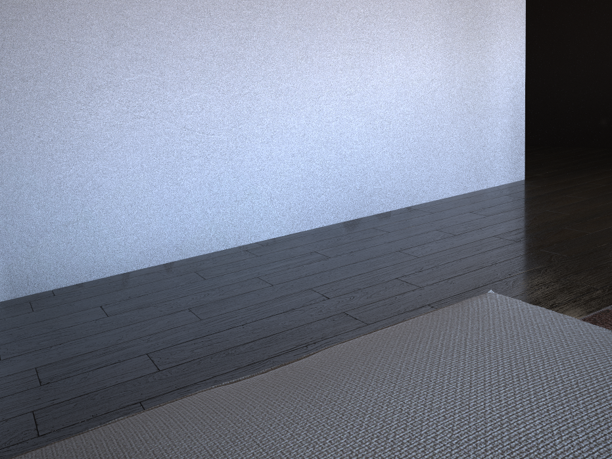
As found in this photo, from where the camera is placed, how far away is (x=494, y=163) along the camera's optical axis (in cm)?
402

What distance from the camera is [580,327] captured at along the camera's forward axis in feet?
3.33

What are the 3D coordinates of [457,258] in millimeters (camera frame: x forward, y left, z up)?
(2603, -672, -127)

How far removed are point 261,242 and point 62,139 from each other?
1.12 meters

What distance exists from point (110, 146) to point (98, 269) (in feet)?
1.93

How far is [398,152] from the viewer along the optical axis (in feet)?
11.8

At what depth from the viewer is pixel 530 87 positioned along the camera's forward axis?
5.79 meters

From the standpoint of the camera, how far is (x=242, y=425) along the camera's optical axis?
0.76 meters

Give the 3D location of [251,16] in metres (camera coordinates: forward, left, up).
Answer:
(2.96, 0.28, 1.08)

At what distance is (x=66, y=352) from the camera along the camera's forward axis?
1.98 meters

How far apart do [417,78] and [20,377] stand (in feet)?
8.96

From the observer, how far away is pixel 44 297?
2.59 m

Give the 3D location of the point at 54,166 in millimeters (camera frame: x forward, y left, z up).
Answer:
(2609, 1130, 282)

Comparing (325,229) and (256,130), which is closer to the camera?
(256,130)

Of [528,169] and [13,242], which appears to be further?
[528,169]

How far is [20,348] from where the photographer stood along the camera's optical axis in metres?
2.05

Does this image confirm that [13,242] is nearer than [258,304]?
No

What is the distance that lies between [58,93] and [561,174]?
340 centimetres

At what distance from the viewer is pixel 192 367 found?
1.79 m

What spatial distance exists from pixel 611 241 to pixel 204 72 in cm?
206

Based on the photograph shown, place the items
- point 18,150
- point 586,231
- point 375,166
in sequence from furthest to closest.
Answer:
point 375,166 > point 586,231 > point 18,150

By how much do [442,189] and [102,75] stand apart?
7.23 feet

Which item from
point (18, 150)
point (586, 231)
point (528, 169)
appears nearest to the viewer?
point (18, 150)
